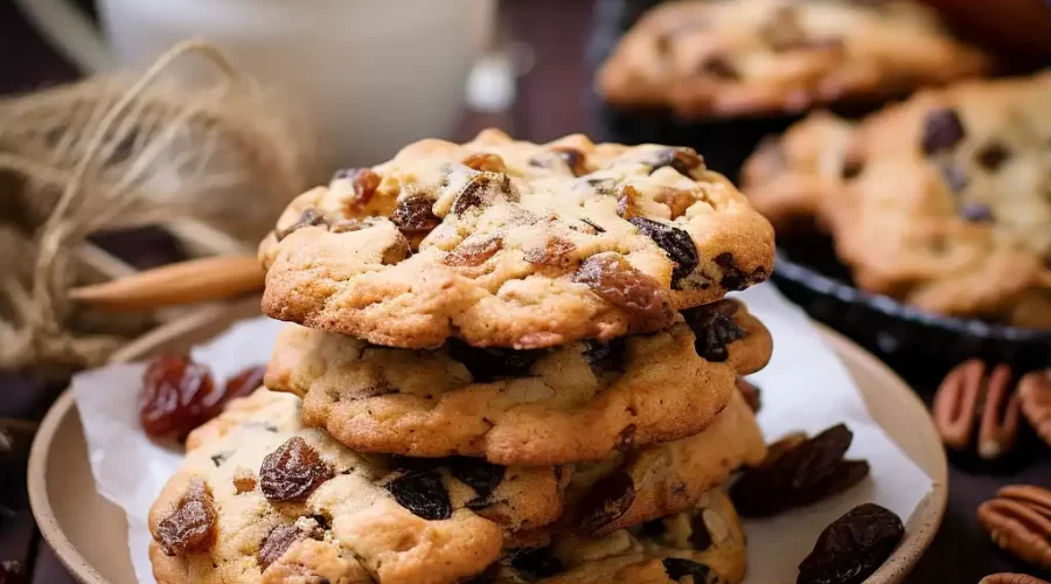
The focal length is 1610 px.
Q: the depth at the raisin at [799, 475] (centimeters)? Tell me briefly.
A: Roughly 25.6 centimeters from the viewpoint.
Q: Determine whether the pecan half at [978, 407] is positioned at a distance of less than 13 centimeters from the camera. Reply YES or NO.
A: NO
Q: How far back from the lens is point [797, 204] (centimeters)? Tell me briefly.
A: Somewhere near 35.5 centimeters.
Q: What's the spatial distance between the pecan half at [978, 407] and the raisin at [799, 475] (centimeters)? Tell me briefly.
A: That's roughly 6.3 centimeters.
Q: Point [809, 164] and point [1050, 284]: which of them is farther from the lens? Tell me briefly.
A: Point [809, 164] is further.
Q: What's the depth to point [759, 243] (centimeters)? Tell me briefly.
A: The camera is 23.7 centimeters from point [759, 243].
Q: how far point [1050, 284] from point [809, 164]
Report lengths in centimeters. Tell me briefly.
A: It's about 6.9 centimeters.
